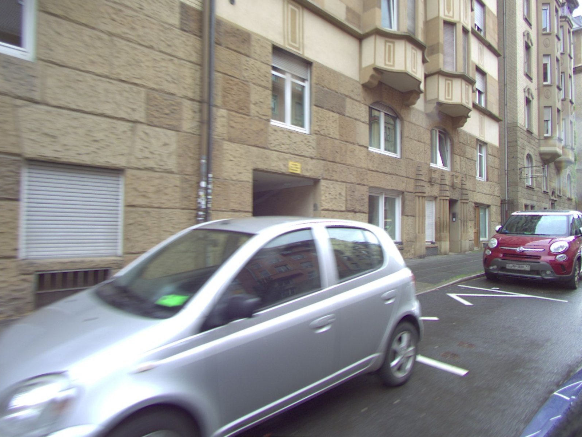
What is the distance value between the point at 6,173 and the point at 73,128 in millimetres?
1083

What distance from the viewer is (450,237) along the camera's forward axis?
45.2 ft

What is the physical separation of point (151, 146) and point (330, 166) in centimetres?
473

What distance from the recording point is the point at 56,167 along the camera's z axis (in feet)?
17.4

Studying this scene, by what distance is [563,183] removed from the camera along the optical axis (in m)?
27.6

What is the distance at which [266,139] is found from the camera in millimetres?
7987

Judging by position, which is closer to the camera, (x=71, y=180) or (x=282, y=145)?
(x=71, y=180)

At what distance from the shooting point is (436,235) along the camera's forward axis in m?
13.8

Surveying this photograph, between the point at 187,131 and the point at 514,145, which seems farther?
the point at 514,145

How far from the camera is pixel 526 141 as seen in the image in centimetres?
2107

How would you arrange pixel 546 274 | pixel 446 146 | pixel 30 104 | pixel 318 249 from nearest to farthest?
pixel 318 249
pixel 30 104
pixel 546 274
pixel 446 146

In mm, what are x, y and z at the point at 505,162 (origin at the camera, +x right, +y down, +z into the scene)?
(12135, -3071, 21021)

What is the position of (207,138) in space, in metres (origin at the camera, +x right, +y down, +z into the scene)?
(-1.61, -1.47, 6.85)

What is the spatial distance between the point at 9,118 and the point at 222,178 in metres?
3.51

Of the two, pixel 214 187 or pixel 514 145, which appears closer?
pixel 214 187

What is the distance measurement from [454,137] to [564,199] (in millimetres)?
18513

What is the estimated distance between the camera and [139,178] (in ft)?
19.9

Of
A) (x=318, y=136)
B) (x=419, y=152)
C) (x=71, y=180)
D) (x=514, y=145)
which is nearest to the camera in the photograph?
(x=71, y=180)

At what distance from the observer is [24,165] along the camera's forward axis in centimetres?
504

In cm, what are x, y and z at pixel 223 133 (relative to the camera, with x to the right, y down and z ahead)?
(-138, -165, 723)

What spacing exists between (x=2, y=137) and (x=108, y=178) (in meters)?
1.48

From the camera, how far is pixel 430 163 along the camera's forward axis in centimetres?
1325

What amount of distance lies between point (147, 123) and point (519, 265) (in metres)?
8.01
